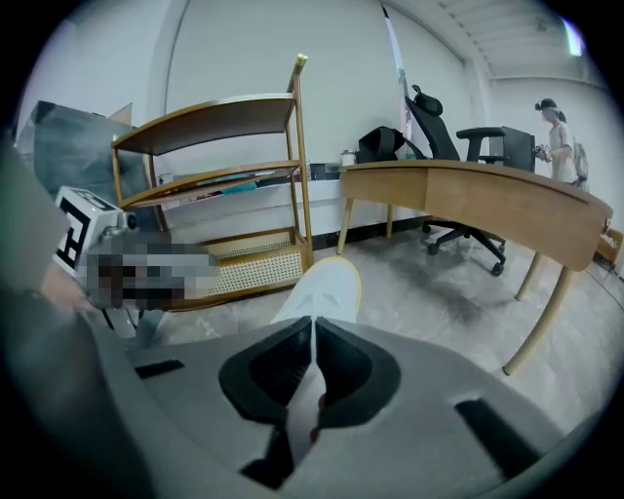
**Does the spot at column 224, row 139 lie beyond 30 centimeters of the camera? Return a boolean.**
True

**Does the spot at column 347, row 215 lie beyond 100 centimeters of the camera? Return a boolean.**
False

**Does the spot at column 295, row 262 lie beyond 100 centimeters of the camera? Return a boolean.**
False

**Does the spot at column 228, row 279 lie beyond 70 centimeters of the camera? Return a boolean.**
False

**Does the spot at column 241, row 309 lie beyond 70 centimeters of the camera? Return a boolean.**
False

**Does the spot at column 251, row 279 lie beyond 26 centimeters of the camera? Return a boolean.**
True

